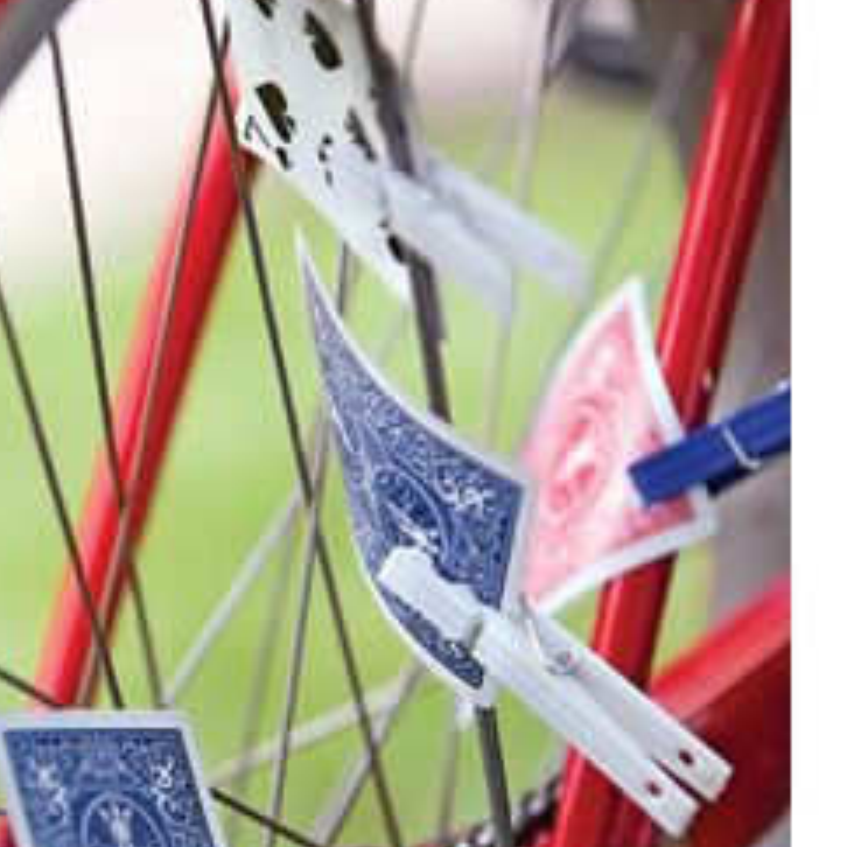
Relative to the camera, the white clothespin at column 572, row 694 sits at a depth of 86.4 cm.
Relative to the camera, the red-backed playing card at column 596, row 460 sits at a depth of 99.7 cm.
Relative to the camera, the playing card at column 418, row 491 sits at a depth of 84.8 cm.
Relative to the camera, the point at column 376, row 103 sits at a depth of 90.3 cm.
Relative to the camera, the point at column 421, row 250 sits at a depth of 91.4 cm.
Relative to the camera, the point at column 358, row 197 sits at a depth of 89.6 cm.
